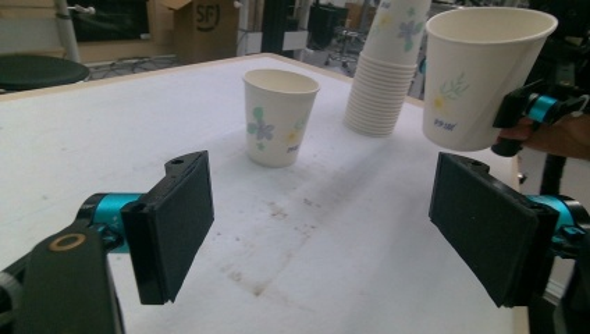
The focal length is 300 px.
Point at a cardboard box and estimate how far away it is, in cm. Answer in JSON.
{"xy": [205, 17], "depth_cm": 235.7}
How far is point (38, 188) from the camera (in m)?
0.230
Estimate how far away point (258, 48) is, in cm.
228.5
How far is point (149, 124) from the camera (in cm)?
33.9
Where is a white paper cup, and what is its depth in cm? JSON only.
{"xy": [269, 123], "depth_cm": 27.1}
